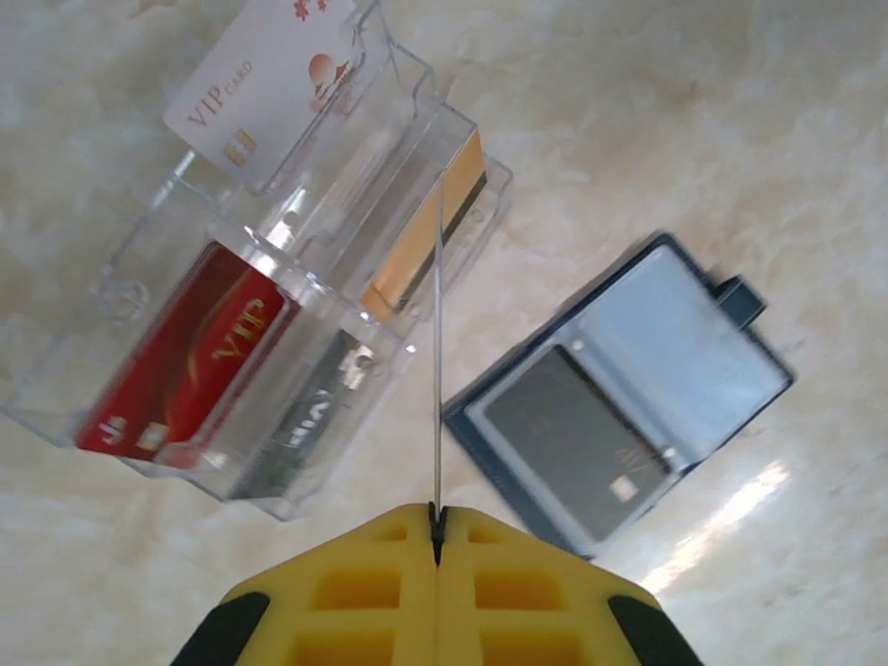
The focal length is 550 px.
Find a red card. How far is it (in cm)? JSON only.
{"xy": [226, 304], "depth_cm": 20.9}
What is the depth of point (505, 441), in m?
0.271
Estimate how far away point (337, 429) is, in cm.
28.0
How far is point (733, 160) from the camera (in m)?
0.303
